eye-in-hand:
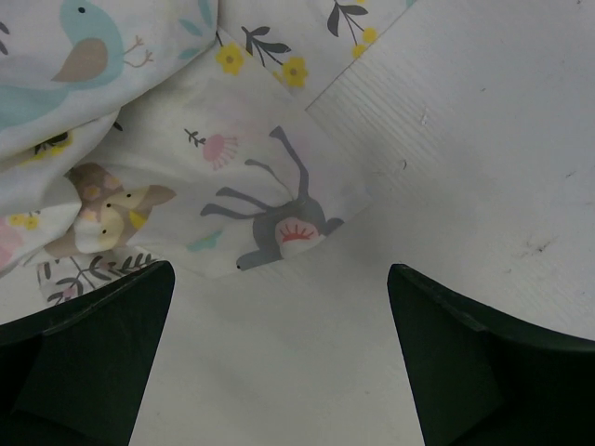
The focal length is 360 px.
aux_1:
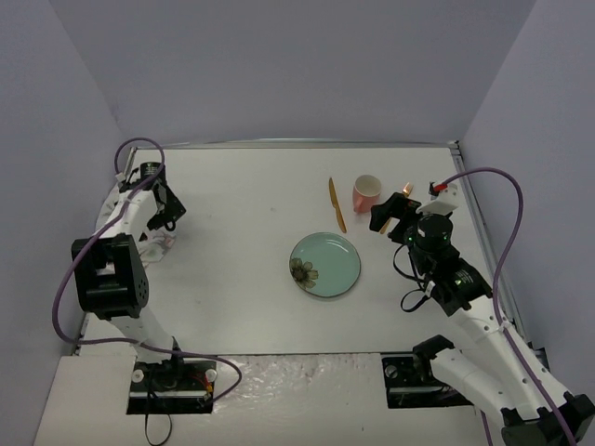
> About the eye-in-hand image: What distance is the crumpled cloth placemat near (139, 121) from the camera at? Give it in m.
0.201
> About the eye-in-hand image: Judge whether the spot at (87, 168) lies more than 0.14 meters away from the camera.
yes
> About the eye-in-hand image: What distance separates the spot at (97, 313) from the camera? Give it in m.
0.093
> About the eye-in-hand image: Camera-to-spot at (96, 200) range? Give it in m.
0.188
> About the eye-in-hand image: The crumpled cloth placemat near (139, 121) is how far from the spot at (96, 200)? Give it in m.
0.050
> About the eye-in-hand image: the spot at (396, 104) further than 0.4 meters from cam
no
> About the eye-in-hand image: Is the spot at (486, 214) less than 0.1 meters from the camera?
no
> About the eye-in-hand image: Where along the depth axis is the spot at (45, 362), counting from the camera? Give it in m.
0.074
